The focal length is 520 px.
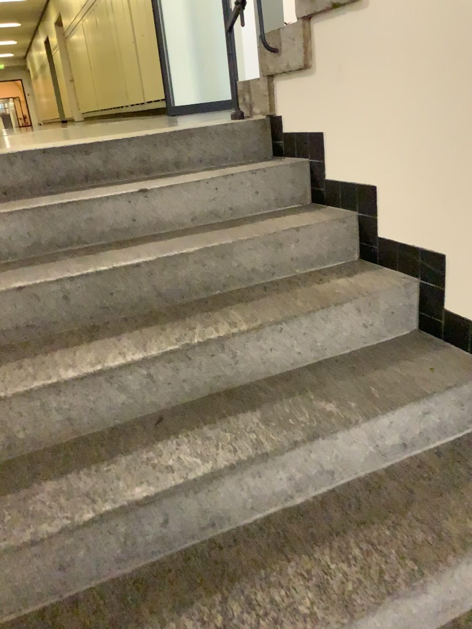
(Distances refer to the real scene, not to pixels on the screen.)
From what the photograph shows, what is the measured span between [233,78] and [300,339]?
138cm

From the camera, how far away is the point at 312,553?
1073 mm

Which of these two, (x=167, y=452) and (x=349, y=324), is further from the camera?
(x=349, y=324)

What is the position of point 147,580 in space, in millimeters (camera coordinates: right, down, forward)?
(-176, 549, 1056)

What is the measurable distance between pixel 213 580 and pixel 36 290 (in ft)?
2.86

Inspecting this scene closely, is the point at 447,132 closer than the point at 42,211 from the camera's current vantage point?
Yes

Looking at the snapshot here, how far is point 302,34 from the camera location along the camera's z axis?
1.81 m

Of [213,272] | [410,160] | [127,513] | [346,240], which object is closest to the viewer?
[127,513]

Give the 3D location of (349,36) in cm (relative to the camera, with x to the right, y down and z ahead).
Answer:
(35, -82, 159)

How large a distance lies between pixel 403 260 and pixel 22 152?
1383 mm

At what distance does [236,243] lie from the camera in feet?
5.37

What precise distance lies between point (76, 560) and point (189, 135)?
1570mm

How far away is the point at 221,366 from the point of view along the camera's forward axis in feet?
4.53

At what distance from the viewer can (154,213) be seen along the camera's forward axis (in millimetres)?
1792

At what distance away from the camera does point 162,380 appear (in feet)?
4.36

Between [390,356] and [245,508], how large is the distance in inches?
23.8

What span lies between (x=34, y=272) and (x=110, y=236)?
333 mm

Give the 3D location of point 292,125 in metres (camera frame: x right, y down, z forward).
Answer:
(0.22, -0.70, 2.02)

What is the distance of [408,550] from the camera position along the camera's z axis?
1059 mm

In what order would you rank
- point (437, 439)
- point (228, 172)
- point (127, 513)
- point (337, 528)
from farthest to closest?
1. point (228, 172)
2. point (437, 439)
3. point (337, 528)
4. point (127, 513)

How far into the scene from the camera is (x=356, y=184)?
173 cm

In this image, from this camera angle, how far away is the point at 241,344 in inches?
54.7

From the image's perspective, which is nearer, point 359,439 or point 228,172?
point 359,439
